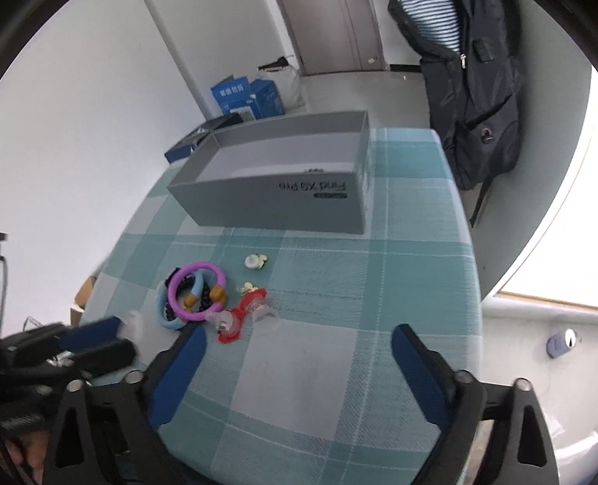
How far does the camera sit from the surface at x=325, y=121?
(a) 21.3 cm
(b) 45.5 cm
a
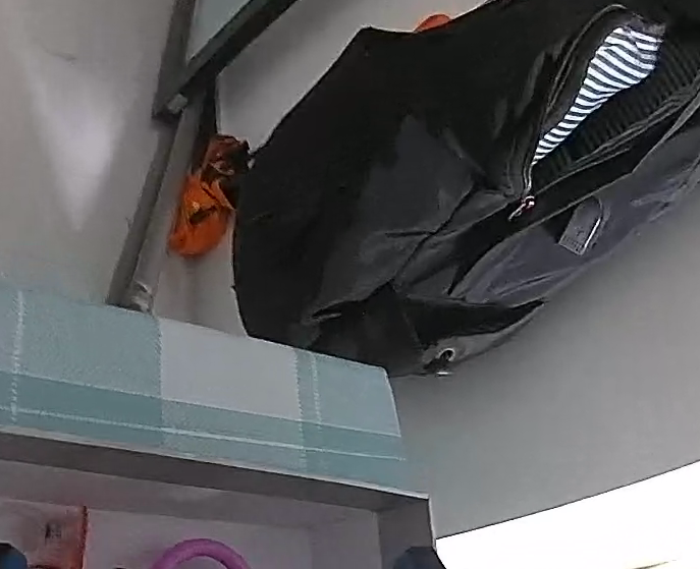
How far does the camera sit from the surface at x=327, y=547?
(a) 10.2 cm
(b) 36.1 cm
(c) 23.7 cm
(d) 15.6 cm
c
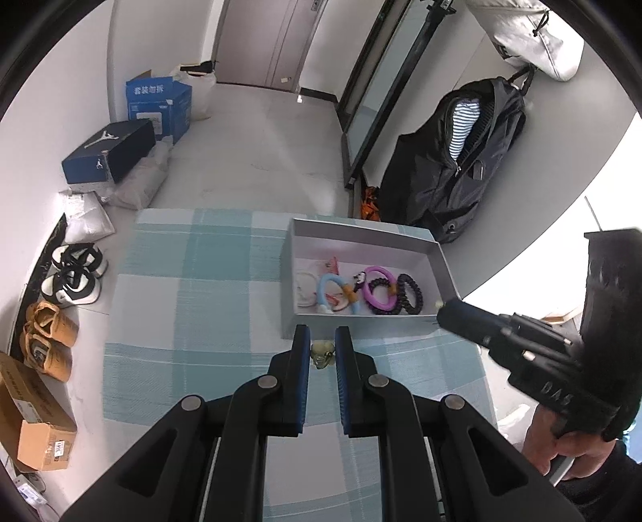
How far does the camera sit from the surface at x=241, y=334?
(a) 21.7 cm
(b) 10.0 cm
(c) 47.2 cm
a
